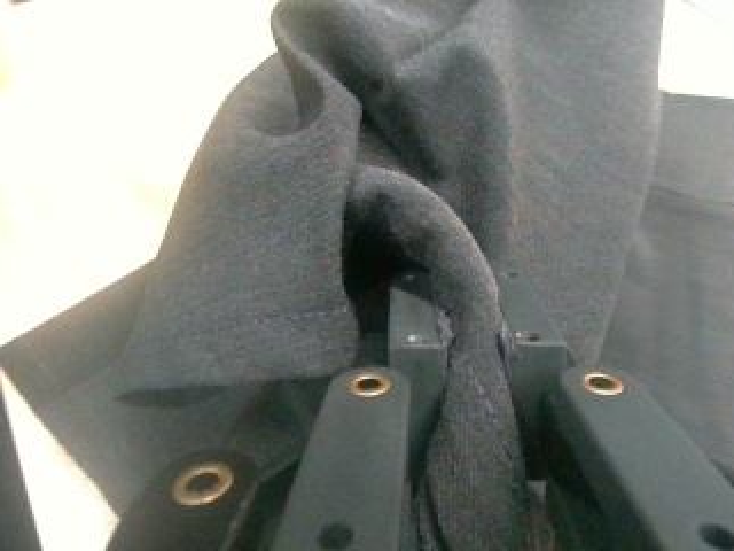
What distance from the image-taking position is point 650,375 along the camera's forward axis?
0.735 ft

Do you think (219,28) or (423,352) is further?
(219,28)

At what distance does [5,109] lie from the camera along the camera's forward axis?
0.34 meters

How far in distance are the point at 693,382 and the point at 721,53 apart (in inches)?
13.54

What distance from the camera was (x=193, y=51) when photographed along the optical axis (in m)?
0.38

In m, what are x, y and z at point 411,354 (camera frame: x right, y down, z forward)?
(0.007, 0.013, 0.081)

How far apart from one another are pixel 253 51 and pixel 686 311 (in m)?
0.34

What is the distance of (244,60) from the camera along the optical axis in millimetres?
378

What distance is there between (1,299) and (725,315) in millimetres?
364

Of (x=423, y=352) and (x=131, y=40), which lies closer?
(x=423, y=352)

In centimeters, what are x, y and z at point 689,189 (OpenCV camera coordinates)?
(20.1, -5.4, 29.2)

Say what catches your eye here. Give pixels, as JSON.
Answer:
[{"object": "cloth", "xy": [464, 285]}]

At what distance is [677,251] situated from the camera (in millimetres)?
265

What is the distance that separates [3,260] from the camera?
272mm

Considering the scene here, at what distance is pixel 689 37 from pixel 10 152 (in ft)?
1.74

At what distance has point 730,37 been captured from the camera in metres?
0.42

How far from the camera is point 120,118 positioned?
1.108 ft

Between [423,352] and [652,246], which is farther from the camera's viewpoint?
[652,246]
